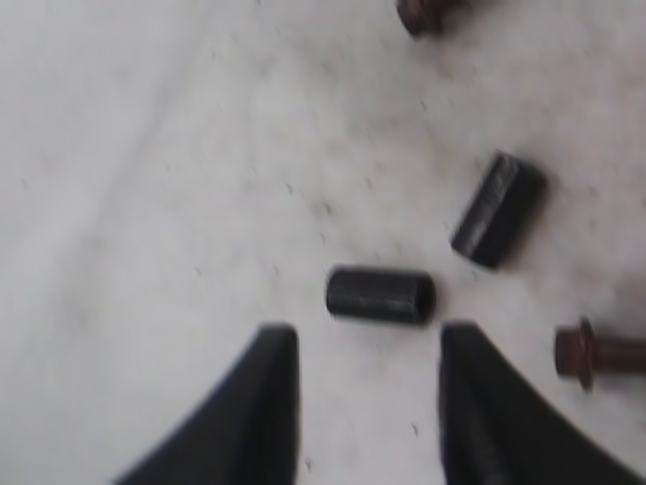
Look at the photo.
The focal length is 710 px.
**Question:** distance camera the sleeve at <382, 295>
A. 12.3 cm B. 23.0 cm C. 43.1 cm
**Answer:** B

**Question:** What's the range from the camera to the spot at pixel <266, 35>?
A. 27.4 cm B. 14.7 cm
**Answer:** A

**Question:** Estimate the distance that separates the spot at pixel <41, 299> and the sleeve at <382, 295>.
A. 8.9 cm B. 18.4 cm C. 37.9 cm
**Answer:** B

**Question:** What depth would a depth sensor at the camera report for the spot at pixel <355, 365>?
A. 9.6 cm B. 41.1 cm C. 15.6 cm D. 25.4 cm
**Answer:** D

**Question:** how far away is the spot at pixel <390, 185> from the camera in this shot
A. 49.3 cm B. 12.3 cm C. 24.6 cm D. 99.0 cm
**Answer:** C

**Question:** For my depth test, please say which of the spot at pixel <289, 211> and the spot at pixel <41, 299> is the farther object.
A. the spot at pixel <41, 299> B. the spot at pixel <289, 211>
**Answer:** A

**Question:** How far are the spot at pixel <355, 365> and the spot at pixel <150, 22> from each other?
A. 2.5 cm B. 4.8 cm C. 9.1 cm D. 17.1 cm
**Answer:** D

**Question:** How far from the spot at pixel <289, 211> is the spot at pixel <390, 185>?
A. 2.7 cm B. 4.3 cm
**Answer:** B

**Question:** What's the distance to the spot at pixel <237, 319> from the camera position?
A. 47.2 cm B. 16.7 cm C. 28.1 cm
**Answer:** C

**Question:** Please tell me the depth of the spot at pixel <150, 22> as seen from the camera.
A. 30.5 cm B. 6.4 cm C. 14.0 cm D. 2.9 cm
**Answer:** A

